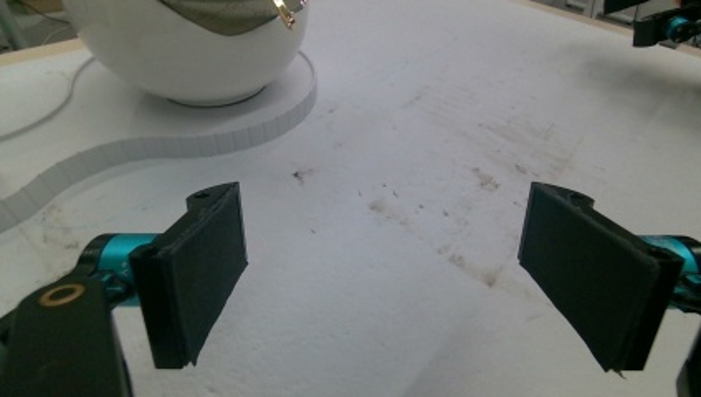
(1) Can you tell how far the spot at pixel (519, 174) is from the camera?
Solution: 23.2 cm from the camera.
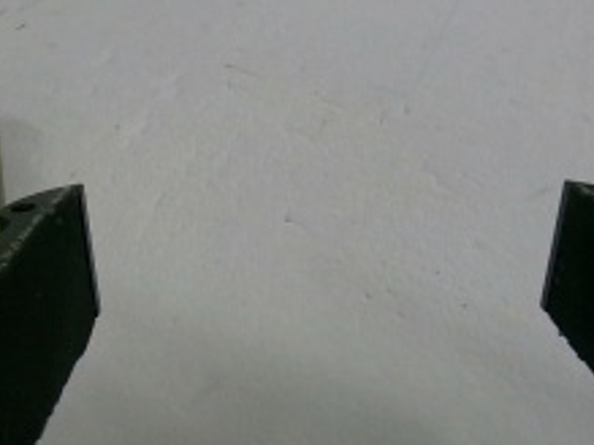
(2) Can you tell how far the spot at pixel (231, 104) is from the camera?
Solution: 19.8 cm from the camera.
